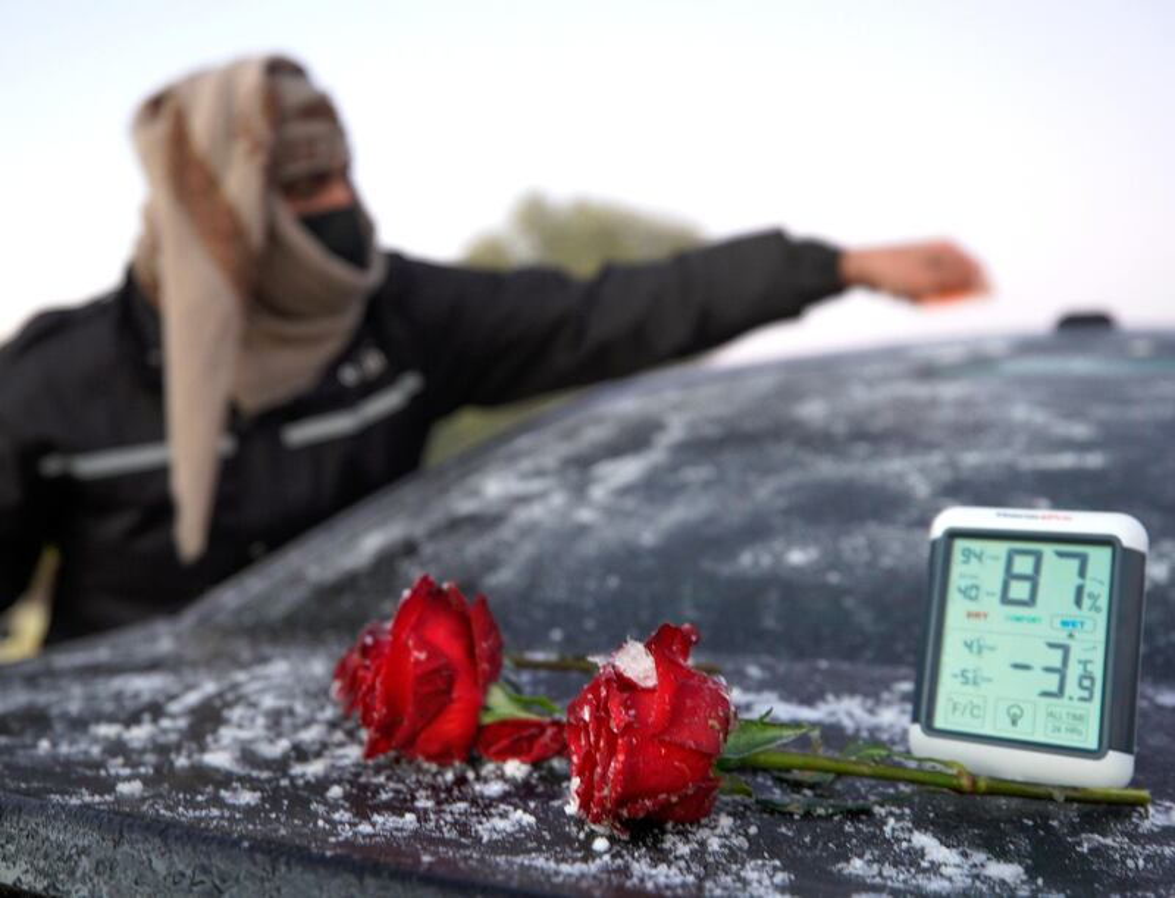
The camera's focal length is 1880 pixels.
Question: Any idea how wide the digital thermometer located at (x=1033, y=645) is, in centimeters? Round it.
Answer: 9 centimeters

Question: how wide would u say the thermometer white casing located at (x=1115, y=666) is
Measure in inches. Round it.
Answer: 3 inches

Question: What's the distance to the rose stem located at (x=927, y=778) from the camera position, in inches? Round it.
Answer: 28 inches

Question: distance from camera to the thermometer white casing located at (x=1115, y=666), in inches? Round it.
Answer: 29 inches

